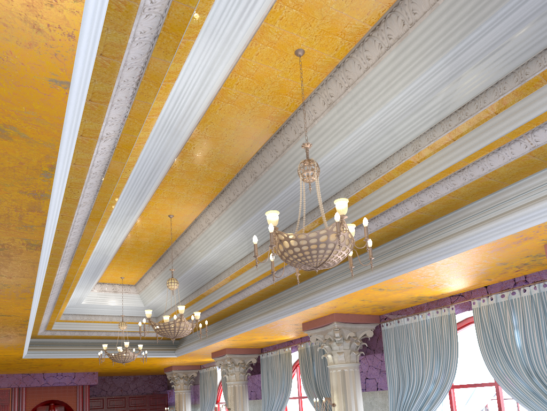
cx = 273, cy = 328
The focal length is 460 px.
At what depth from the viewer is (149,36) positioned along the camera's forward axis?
260cm

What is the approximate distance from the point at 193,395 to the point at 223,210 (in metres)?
11.4

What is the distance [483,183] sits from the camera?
459 cm

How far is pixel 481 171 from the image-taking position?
14.4 feet

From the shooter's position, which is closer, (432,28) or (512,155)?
(432,28)

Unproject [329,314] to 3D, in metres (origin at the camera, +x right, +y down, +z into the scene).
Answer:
(1.01, -0.25, 8.16)

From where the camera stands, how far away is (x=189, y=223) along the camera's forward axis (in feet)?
26.4

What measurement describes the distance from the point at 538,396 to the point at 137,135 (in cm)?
560

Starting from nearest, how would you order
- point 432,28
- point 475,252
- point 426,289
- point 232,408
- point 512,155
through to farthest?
point 432,28, point 512,155, point 475,252, point 426,289, point 232,408

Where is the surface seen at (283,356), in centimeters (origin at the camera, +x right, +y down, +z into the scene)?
(26, 68, 1145)

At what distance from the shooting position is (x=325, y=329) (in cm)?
852

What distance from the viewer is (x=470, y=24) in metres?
3.47

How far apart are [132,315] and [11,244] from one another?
8.57m

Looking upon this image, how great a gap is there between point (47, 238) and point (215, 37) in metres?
2.11

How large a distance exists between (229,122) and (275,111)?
0.54 m

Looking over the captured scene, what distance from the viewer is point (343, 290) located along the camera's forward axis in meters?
6.66

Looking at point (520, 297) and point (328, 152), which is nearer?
point (328, 152)

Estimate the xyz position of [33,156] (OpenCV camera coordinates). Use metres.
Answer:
(-1.37, -0.98, 2.61)

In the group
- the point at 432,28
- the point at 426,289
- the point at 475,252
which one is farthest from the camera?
the point at 426,289

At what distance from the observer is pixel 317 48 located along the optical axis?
13.8ft

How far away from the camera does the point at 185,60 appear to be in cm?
313

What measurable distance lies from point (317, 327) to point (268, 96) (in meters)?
4.61

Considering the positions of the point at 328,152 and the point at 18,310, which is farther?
the point at 18,310
